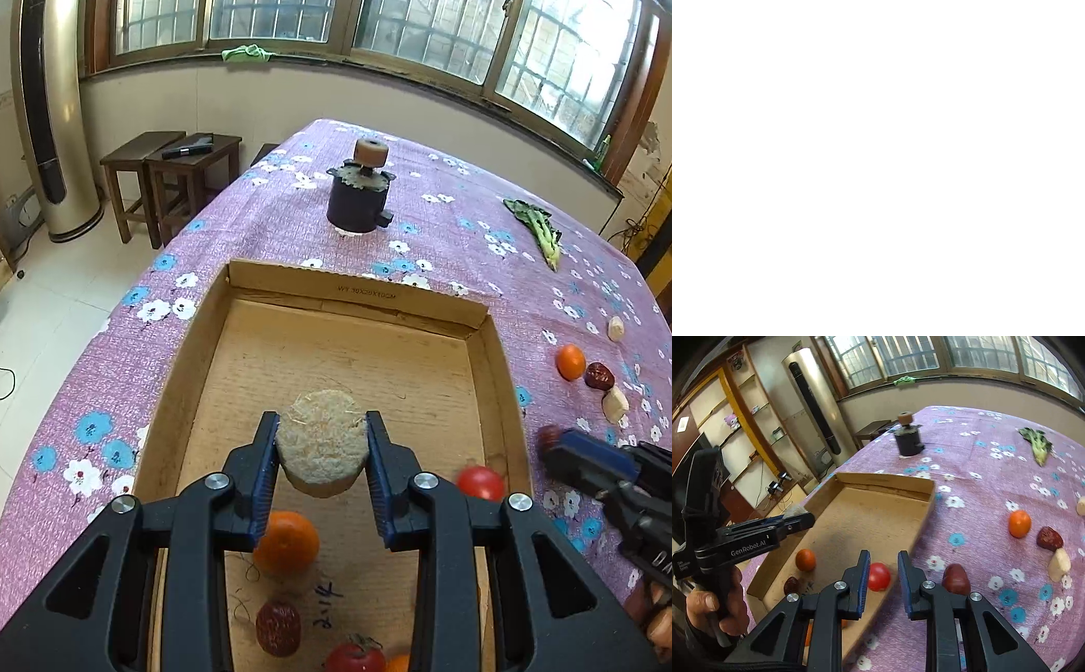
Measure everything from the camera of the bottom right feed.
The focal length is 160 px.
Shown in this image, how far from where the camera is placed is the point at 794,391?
3.948 ft

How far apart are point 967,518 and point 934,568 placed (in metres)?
0.08

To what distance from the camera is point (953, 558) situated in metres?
0.16

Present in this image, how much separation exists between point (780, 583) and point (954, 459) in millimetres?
389

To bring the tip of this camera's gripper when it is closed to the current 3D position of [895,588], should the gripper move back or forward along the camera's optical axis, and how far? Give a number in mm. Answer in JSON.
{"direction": "forward", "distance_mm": 29}

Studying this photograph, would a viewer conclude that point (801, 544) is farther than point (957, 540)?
Yes

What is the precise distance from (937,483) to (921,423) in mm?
307

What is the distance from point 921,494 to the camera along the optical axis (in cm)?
22.6

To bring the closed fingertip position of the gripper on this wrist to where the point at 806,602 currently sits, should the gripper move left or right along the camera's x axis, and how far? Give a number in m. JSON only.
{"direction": "left", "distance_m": 0.041}

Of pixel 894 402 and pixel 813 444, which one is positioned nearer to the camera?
pixel 894 402

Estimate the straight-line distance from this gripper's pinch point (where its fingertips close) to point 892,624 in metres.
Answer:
0.08

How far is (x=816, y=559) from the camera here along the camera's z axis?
0.22m

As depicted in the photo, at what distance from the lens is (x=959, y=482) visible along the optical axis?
0.766 feet

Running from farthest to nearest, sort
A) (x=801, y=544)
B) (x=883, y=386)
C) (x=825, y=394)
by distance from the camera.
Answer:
(x=825, y=394) > (x=883, y=386) > (x=801, y=544)

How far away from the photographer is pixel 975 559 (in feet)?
0.50

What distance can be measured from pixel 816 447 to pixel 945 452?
205.5cm

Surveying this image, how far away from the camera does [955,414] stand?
0.43m

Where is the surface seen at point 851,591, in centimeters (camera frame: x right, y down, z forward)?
(-1.7, 4.2, 7.8)

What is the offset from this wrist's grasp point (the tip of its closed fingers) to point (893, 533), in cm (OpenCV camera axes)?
(1.4, -1.1, 8.2)

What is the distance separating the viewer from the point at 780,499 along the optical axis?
142.5 centimetres

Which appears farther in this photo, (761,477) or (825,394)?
(761,477)

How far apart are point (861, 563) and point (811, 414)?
1.91 m

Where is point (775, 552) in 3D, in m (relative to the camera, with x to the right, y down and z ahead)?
(-0.185, 0.067, 0.226)

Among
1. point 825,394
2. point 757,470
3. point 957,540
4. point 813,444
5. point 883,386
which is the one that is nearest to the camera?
point 957,540

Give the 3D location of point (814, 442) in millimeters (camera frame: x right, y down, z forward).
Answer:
(-914, -960, 1845)

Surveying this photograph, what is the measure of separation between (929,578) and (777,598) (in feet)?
0.77

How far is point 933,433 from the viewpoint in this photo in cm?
37.0
